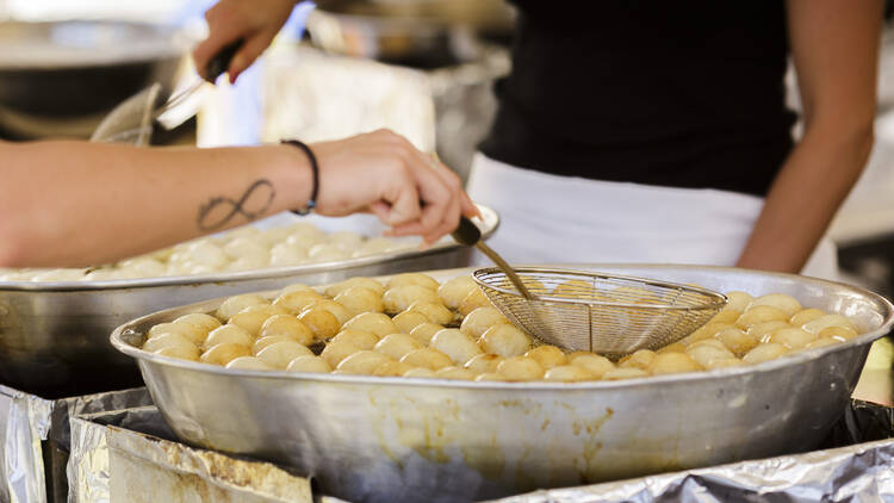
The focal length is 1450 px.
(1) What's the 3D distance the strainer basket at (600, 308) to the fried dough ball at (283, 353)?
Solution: 0.28 metres
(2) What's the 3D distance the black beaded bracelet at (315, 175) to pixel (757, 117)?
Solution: 0.84 metres
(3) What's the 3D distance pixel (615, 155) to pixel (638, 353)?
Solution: 0.70 metres
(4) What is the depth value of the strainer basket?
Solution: 1.23 metres
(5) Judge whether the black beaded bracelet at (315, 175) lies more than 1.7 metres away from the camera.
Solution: no
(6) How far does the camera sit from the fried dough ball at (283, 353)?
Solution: 1.29 metres
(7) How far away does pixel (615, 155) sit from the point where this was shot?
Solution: 1.92 metres
